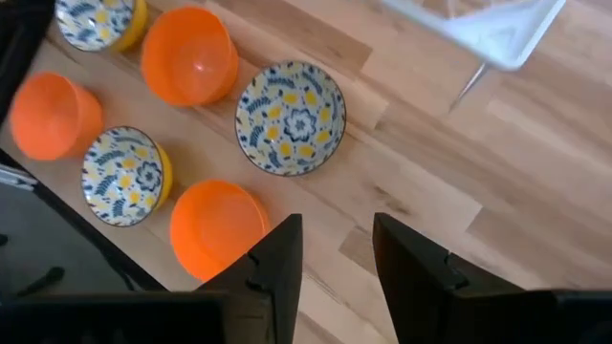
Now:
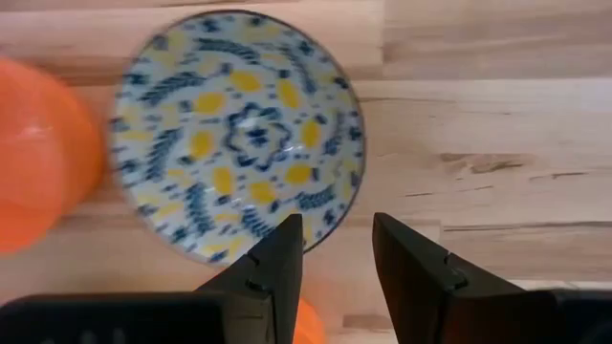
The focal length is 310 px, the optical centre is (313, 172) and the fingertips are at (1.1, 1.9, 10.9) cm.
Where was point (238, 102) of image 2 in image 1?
[302, 105]
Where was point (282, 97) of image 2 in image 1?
[321, 114]
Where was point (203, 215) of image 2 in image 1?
[255, 140]
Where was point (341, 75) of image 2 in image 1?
[345, 115]
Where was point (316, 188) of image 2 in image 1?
[309, 160]
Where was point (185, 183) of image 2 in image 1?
[257, 123]
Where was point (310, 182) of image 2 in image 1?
[308, 157]
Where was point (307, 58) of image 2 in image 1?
[338, 102]
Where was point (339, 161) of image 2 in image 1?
[326, 154]
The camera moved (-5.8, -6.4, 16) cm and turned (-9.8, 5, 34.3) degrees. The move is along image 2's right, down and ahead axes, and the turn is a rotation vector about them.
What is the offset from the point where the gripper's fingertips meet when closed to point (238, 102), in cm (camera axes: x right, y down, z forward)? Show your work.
Same point in image 1: (302, 105)
Lens distortion: small
Without the rotation = (302, 105) rotated by (9.8, -5, -34.3) degrees = (221, 76)
Parallax in y = 76 - 102 = -26 px
Pixels from centre = 76 - 172 = -96 px
Depth = (focal length * move down - pixels from centre * move ahead) / parallax = (310 * (-6.4) - (-96) * 16) / (-26) = (-1984 - (-1536)) / (-26) = -448 / (-26) = 17.2 cm
Right of the camera = (x - centre x) * depth / focal length = (238 - 313) * 17.2 / 310 = -4.2 cm
Down from the camera = (y - centre y) * depth / focal length = (102 - 172) * 17.2 / 310 = -3.9 cm
Offset = (right, down, depth) - fingertips = (-4.2, -3.9, 17.2) - (1.1, 1.9, 10.9) = (-5.3, -5.8, 6.3) cm
Would closing now pinch that exact spot? no
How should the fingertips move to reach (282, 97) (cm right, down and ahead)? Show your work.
Same point in image 1: (321, 114)
Lens distortion: small
Without the rotation = (321, 114) rotated by (9.8, -5, -34.3) degrees = (243, 73)
Parallax in x = 243 - 282 = -39 px
Pixels from centre = 243 - 313 = -70 px
Depth = (focal length * move right - pixels from centre * move ahead) / parallax = (310 * (-5.8) - (-70) * 16) / (-39) = (-1798 - (-1120)) / (-39) = -678 / (-39) = 17.4 cm
Right of the camera = (x - centre x) * depth / focal length = (282 - 313) * 17.4 / 310 = -1.7 cm
Down from the camera = (y - centre y) * depth / focal length = (97 - 172) * 17.4 / 310 = -4.2 cm
Offset = (right, down, depth) - fingertips = (-1.7, -4.2, 17.4) - (1.1, 1.9, 10.9) = (-2.8, -6.1, 6.5) cm
Would closing now pinch that exact spot? no
